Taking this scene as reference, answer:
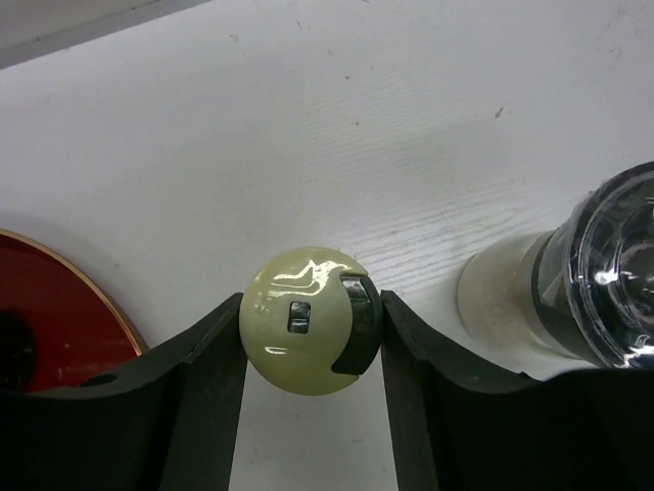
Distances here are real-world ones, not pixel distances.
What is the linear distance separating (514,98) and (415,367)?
223 mm

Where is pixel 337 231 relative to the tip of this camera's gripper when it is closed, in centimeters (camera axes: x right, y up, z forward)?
(1.0, 3.0, 9.1)

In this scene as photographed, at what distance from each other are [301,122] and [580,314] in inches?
7.83

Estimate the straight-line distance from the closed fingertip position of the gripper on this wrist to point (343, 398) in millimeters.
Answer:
100

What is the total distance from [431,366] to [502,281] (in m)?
0.11

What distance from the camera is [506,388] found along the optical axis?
6.3cm

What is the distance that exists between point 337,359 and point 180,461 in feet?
0.20

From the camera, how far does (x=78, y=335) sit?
23.8 cm

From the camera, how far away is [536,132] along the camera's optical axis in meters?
0.24

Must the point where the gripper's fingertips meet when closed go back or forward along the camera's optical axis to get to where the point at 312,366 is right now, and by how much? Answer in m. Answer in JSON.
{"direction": "back", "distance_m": 0.026}

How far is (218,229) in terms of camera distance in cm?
24.6

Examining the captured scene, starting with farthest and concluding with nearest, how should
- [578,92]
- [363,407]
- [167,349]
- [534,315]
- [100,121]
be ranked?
[100,121]
[578,92]
[363,407]
[534,315]
[167,349]

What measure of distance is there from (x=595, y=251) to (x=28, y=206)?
0.31 meters

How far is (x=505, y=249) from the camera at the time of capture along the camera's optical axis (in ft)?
0.60

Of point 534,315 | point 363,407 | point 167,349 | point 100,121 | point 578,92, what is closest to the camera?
point 167,349

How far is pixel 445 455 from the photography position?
2.48 inches

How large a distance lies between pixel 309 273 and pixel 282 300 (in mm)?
12

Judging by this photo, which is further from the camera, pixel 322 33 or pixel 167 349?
pixel 322 33

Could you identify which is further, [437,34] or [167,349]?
[437,34]

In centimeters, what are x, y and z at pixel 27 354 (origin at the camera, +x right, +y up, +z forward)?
(-18.0, -6.3, 23.6)

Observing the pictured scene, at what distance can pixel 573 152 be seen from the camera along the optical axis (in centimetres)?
23.7

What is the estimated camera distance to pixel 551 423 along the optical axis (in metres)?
0.04

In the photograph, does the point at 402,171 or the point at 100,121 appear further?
the point at 100,121

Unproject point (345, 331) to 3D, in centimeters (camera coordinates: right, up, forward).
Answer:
(0.5, -2.6, 12.5)

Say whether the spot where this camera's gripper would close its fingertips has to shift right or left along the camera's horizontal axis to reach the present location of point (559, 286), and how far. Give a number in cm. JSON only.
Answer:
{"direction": "right", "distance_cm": 6.7}

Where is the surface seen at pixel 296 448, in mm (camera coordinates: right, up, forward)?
(-18, -111, 222)

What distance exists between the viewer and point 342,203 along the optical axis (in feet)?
0.80
